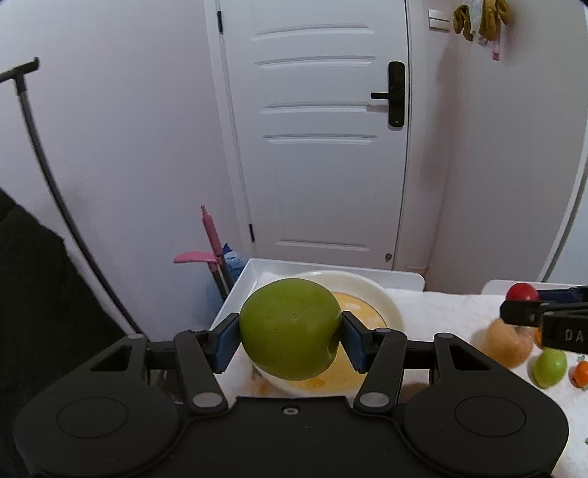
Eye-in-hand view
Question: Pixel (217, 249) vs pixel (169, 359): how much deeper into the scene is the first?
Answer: Roughly 19.8 inches.

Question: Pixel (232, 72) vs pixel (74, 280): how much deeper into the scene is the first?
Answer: Roughly 25.0 inches.

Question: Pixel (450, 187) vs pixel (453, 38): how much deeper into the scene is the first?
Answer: Roughly 11.9 inches.

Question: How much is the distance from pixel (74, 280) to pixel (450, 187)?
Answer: Roughly 52.2 inches.

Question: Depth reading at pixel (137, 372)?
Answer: Roughly 2.7 inches.

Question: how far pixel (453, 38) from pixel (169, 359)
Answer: Roughly 50.7 inches.

